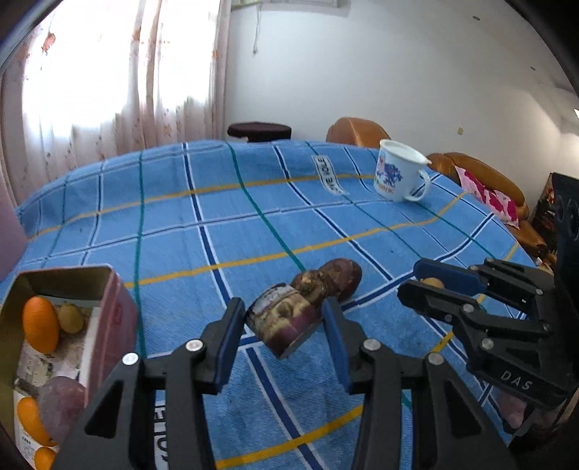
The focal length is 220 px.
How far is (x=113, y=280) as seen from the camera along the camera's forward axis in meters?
0.117

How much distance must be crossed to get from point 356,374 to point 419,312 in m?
0.080

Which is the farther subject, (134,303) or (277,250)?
(277,250)

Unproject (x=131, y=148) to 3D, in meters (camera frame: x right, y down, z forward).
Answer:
(-0.891, -0.581, 0.976)

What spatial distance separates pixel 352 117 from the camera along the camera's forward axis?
1291mm

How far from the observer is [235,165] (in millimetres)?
327

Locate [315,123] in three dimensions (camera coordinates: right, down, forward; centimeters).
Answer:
(35.0, -134.0, 210.8)

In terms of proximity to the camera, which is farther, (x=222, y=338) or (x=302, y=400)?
(x=302, y=400)

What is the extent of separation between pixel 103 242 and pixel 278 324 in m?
0.247

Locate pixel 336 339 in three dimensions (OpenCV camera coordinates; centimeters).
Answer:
(2.3, 3.9, 8.5)

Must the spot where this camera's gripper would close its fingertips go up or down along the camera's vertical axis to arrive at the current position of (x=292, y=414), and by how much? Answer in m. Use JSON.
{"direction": "down", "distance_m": 0.068}

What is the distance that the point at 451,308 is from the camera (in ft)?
0.310

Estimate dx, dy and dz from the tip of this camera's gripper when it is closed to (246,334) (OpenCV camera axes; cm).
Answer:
(-2.6, 2.9, 2.0)

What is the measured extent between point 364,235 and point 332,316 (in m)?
0.184

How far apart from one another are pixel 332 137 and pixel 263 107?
954mm

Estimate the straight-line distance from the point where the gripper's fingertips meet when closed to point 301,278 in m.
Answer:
0.038

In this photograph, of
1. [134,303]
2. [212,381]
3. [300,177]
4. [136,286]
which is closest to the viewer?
[212,381]

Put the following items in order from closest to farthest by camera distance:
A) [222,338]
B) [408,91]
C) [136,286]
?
[222,338] < [136,286] < [408,91]

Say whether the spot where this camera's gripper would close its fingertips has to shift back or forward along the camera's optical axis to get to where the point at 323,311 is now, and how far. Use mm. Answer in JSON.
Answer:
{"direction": "back", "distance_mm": 18}

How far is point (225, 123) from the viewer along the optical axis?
7.097 feet

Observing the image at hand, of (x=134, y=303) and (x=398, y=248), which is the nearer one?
(x=134, y=303)

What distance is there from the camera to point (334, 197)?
13.55 inches

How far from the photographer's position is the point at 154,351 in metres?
0.127

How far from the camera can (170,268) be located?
190mm

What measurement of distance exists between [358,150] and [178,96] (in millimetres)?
1604

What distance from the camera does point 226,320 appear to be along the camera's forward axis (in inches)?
3.79

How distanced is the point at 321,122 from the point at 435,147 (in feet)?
4.750
